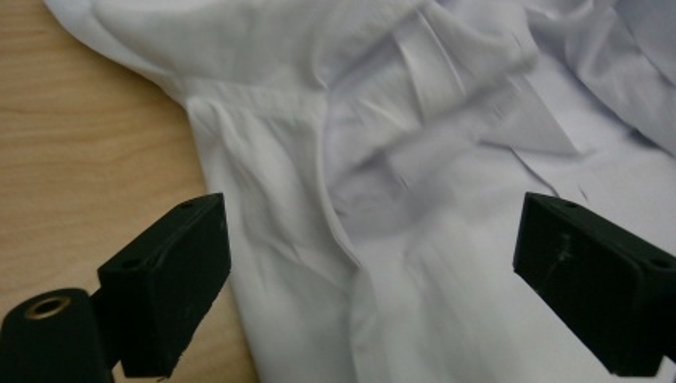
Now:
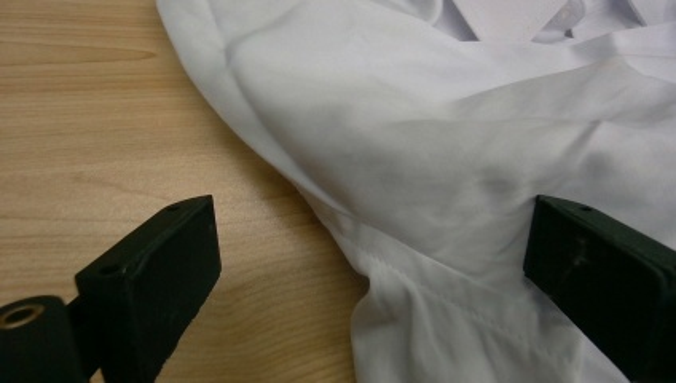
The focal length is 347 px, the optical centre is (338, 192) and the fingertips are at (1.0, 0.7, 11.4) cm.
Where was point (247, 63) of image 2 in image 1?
[105, 5]
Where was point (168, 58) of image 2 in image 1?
[55, 32]
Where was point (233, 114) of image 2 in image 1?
[97, 41]
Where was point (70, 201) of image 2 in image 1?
out of view
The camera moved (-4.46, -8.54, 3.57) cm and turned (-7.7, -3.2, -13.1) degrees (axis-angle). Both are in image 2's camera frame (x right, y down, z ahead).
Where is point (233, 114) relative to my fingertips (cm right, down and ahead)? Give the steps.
Match in image 1: (97, 41)
Lens distortion: small
Corrected for the turn = (97, 41) rotated by (7.7, 3.2, 13.1) degrees = (154, -64)
Parallax in y = -64 - 114 = -178 px
Pixels from centre = -64 - 192 = -256 px
Depth = (focal length * move down - pixels from centre * move ahead) / parallax = (347 * (-8.54) - (-256) * 3.57) / (-178) = (-2963.38 - (-913.92)) / (-178) = -2049.46 / (-178) = 11.5 cm
Right of the camera = (x - centre x) * depth / focal length = (233 - 338) * 11.5 / 347 = -3.5 cm
Down from the camera = (y - centre y) * depth / focal length = (114 - 192) * 11.5 / 347 = -2.6 cm
From the fingertips = (right, down, depth) - fingertips = (-3.5, -2.6, 11.5) - (1.0, 0.7, 11.4) = (-4.5, -3.3, 0.1) cm
Between the fingers? no
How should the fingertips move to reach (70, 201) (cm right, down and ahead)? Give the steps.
Match in image 1: out of view, so can't triangulate
Estimated depth: about 12.1 cm
Right of the camera = (x - centre x) * depth / focal length = (70 - 338) * 12.1 / 347 = -9.3 cm
Down from the camera = (y - centre y) * depth / focal length = (201 - 192) * 12.1 / 347 = 0.3 cm
From the fingertips = (right, down, depth) - fingertips = (-9.3, 0.3, 12.1) - (1.0, 0.7, 11.4) = (-10.3, -0.4, 0.7) cm
Between the fingers? no
